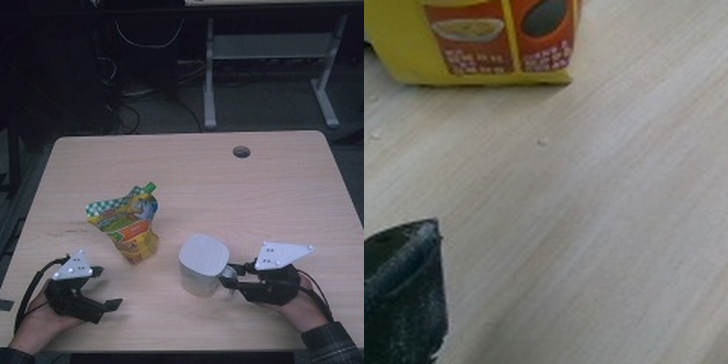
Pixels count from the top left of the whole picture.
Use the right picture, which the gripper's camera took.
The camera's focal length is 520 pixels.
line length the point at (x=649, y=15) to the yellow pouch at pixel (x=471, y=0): 0.073 m.
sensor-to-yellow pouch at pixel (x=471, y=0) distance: 0.113 m.
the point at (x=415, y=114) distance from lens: 0.146 m.
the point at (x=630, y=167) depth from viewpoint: 0.135 m.
